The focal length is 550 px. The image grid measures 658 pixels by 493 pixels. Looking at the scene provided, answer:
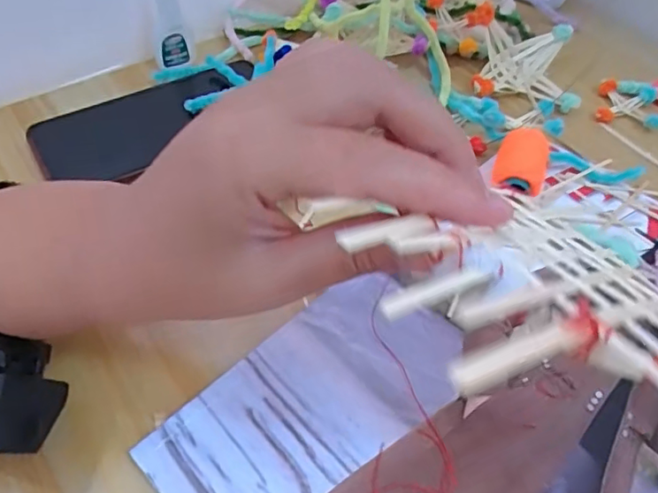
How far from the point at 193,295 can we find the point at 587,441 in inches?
7.76

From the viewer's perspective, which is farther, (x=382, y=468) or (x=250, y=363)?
(x=250, y=363)

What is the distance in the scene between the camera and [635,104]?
42.0 centimetres

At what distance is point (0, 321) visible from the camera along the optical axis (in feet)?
0.72

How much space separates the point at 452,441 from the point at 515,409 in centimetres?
3.6

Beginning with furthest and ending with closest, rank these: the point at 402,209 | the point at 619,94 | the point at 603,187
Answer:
the point at 619,94 → the point at 603,187 → the point at 402,209

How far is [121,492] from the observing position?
24.4cm

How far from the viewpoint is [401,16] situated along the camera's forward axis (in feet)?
1.51

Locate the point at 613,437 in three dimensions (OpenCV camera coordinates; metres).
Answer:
(0.135, 0.091, 0.260)

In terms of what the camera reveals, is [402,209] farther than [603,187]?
No

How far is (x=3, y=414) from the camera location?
0.22 m

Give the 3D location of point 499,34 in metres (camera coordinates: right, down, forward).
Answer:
(0.136, -0.170, 0.434)

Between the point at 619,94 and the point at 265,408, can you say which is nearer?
the point at 265,408

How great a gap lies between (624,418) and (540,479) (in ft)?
0.18

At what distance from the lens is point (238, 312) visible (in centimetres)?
19.4

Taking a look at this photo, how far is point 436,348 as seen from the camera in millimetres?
289

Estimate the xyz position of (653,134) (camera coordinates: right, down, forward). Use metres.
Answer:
(0.244, -0.084, 0.408)

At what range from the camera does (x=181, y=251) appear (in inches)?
6.93

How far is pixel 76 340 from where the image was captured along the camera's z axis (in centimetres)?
29.0

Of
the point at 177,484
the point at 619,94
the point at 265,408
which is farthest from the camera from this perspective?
the point at 619,94

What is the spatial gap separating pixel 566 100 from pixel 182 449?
0.35m

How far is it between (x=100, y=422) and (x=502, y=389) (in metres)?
0.19

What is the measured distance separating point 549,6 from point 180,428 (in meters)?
0.48
